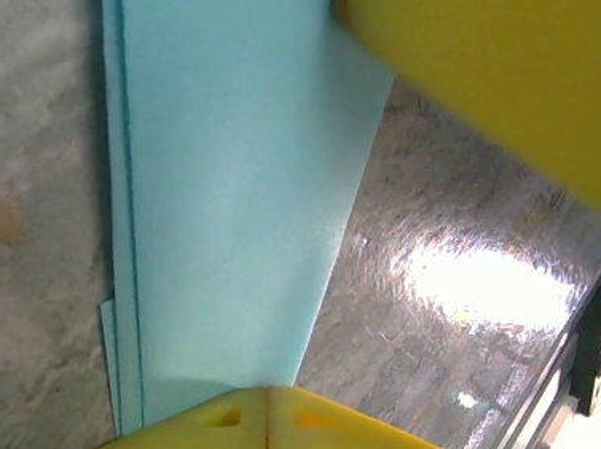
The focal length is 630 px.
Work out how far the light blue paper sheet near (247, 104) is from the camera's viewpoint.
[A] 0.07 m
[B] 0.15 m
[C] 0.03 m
[A]
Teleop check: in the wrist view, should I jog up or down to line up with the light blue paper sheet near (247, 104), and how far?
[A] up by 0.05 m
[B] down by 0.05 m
[A]
